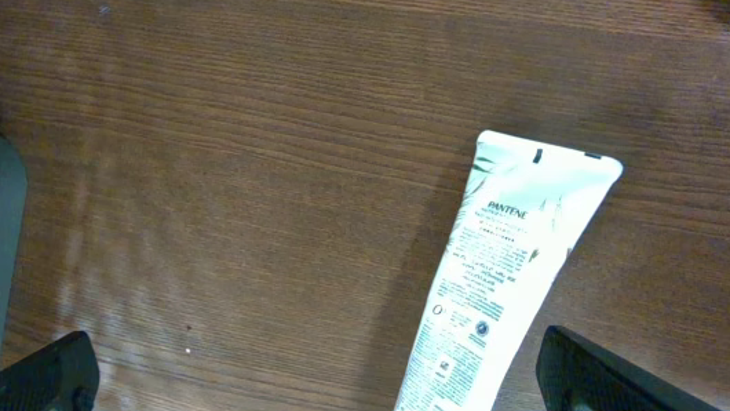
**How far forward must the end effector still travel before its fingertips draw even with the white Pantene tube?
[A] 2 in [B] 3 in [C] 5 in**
C

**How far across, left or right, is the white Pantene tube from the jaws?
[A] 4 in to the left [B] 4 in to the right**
B

